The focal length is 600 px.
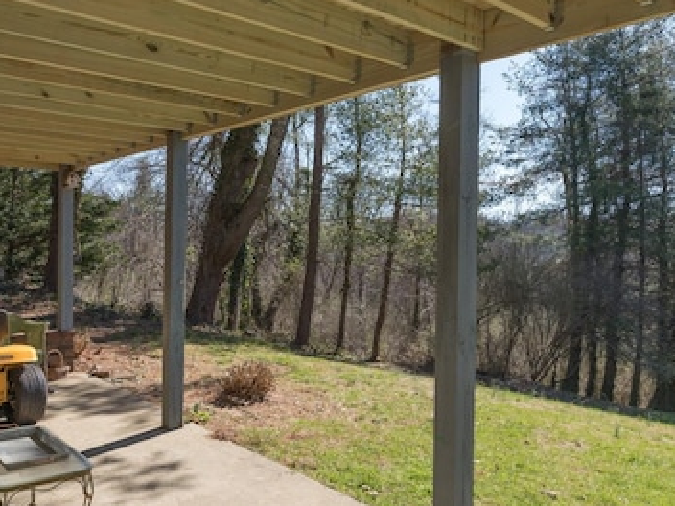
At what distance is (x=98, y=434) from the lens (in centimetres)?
505

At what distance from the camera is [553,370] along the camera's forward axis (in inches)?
591

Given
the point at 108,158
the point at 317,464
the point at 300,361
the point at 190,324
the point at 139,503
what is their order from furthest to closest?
1. the point at 190,324
2. the point at 300,361
3. the point at 108,158
4. the point at 317,464
5. the point at 139,503

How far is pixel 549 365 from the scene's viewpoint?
14.8m

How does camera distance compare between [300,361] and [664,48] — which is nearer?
[300,361]

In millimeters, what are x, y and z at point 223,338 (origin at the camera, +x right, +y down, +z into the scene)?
(-2041, 1524, 10659)

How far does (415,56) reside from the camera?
3233 mm

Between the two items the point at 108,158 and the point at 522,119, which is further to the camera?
the point at 522,119

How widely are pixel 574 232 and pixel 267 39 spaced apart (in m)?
12.8

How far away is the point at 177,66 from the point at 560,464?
172 inches

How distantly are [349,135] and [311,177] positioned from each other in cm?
132

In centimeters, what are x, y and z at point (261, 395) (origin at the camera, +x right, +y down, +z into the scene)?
(-83, 156, 651)

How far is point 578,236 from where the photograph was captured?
14.4m

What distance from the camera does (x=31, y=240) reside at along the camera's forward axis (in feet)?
47.0

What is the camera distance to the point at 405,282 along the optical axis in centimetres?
1587

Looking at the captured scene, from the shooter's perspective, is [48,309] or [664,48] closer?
[48,309]

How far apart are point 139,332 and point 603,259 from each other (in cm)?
1053

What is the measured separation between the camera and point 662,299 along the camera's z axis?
45.0 ft

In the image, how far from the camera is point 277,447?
4.96 metres

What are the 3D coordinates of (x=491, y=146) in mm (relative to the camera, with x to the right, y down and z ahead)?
(3913, -2701, 15372)

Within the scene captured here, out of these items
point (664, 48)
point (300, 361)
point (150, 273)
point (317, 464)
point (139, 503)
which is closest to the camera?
point (139, 503)

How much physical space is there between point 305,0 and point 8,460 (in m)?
2.82

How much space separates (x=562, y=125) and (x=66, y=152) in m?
12.0
